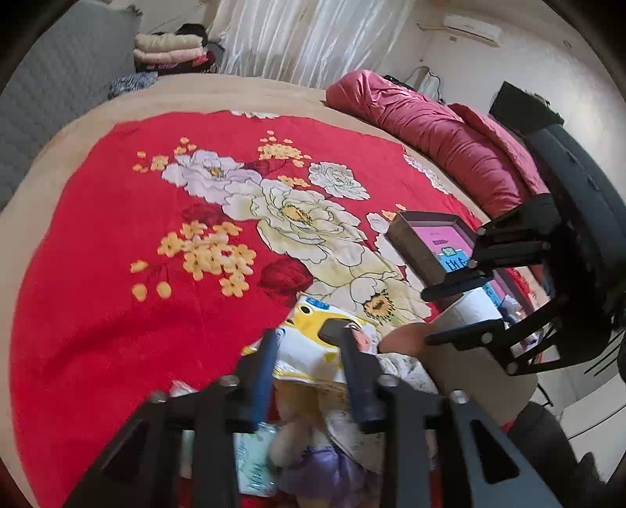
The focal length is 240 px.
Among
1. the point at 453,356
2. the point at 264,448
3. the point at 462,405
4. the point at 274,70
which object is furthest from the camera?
the point at 274,70

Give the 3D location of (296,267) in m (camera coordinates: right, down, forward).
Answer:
(-0.014, -0.006, 0.234)

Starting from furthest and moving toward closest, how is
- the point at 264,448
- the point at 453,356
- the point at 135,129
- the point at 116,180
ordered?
the point at 135,129, the point at 116,180, the point at 453,356, the point at 264,448

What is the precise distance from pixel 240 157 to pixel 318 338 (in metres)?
0.332

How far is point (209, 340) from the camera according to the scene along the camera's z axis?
16.0 centimetres

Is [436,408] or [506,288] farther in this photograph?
[506,288]

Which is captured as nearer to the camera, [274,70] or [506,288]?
[506,288]

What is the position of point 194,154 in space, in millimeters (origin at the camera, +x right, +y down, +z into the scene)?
(-187, -190, 319)

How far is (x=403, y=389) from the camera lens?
2.83 inches

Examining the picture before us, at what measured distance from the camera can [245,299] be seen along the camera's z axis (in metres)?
0.194

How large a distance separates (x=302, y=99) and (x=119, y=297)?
1115 mm

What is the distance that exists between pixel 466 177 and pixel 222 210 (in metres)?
0.890

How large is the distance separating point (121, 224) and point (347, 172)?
0.389m

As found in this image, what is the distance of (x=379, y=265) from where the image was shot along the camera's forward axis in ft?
0.890

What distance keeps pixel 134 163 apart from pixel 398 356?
410 mm

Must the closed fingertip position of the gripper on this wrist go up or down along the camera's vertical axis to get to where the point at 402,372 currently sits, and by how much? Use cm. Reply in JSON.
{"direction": "down", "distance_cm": 3.5}

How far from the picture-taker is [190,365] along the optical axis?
14.4 centimetres

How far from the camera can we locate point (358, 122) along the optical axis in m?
0.855

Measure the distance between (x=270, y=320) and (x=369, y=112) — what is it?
1079 mm

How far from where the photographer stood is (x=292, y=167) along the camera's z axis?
0.377 metres

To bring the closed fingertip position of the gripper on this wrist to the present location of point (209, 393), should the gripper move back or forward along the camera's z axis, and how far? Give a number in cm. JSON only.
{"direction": "back", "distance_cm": 6.0}

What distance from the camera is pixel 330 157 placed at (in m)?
0.448

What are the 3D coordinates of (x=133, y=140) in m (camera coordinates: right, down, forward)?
(-0.316, -0.237, 0.290)

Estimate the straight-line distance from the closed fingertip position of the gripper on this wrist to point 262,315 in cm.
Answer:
7.1

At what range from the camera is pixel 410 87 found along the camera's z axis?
2.443m

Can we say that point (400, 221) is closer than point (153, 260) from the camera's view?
No

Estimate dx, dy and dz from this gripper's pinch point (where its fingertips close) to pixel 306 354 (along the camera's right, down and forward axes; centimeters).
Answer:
(-0.2, 1.4, 0.8)
